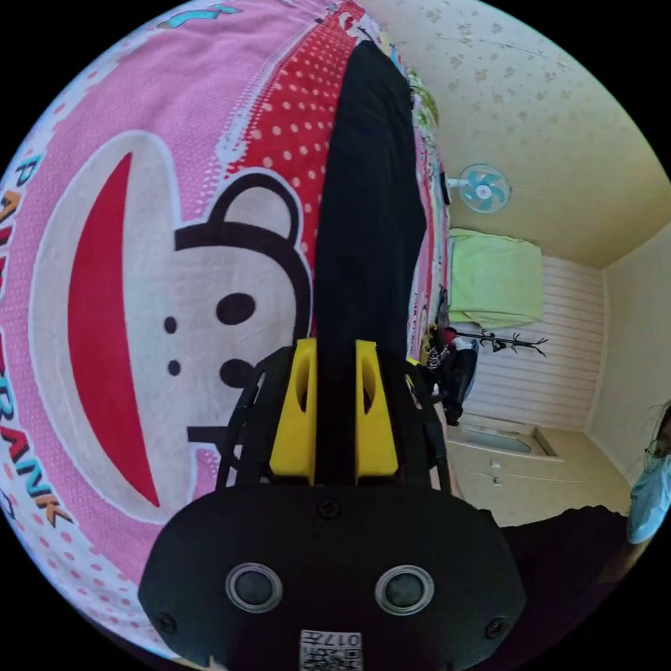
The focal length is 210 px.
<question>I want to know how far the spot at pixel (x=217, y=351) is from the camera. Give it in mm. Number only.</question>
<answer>86</answer>
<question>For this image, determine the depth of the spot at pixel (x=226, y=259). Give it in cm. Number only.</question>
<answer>8.3</answer>
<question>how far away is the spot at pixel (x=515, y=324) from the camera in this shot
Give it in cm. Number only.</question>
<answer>148.7</answer>
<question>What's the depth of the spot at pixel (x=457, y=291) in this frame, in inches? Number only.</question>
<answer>63.8</answer>
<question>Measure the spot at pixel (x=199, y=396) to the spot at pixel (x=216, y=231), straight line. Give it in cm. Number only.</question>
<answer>7.3</answer>
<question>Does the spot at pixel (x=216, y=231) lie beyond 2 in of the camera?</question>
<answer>yes</answer>
